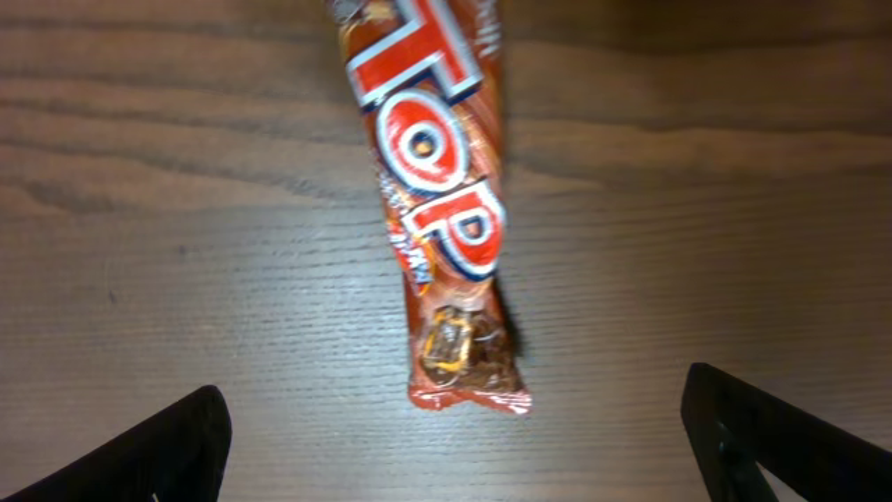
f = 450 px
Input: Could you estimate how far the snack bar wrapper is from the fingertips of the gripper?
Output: 9.5 centimeters
